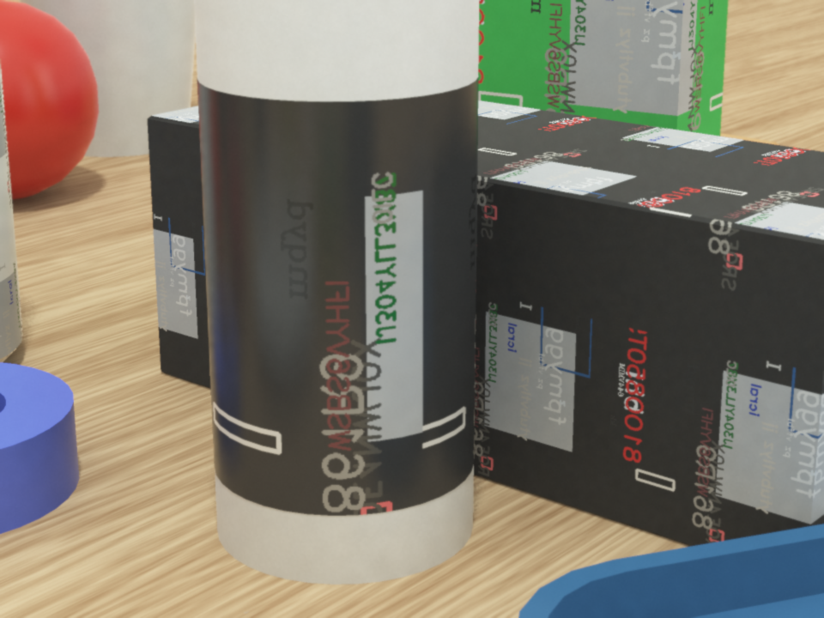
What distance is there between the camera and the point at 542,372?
1.125 feet

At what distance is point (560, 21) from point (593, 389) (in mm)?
171

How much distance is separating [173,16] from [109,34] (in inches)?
1.16

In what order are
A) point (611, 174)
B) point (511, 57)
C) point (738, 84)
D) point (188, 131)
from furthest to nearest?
point (738, 84) > point (511, 57) > point (188, 131) > point (611, 174)

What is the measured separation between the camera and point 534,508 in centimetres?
34.7

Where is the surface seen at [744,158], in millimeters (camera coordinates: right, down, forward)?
(75, -34, 358)

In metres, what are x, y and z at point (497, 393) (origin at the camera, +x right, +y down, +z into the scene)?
(0.019, 0.019, 0.353)

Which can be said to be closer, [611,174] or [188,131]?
[611,174]

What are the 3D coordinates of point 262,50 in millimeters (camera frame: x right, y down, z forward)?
(-27, -46, 284)

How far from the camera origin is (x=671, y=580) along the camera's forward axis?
291mm

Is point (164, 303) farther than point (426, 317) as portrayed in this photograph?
Yes

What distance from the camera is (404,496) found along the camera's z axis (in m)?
0.312

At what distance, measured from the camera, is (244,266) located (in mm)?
300

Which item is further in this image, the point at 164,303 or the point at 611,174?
the point at 164,303

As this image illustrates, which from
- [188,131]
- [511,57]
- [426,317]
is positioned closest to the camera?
[426,317]

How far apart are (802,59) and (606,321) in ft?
2.083

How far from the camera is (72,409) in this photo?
1.164 feet

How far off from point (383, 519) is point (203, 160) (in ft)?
0.257

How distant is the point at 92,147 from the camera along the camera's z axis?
26.67 inches

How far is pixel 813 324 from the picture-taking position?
0.298m

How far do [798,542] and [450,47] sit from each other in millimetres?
113

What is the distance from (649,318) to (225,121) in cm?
9.5

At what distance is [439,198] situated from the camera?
0.298 m
